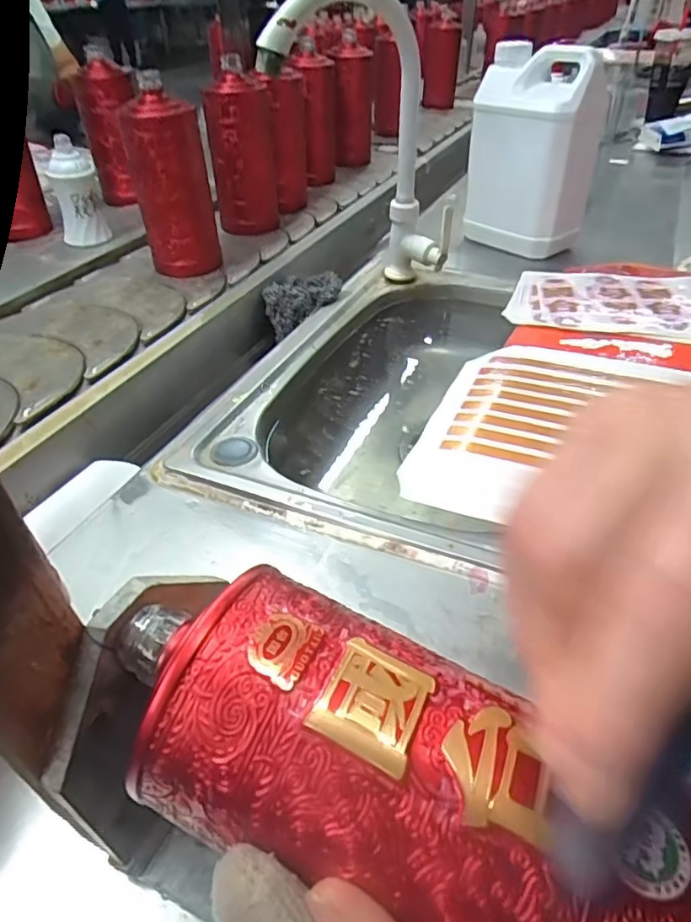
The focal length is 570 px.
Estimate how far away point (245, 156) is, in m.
0.724
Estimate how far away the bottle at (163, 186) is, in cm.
65.0
